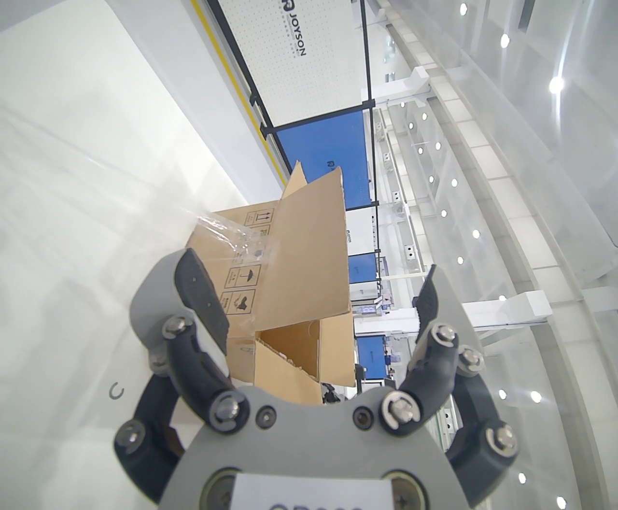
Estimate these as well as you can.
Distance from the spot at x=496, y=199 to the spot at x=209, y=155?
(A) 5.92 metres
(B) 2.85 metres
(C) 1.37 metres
A
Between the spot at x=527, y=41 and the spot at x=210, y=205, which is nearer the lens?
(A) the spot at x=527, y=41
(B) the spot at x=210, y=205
B
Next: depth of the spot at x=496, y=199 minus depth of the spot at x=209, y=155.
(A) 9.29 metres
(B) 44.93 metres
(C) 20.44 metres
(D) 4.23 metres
D
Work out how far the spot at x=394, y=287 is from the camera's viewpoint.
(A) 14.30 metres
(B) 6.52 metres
B
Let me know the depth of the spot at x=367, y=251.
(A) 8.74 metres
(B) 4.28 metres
B
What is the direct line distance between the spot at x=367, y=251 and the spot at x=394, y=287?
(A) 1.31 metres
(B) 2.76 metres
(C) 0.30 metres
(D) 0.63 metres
B
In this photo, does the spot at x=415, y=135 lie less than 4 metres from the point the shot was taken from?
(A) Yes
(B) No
B
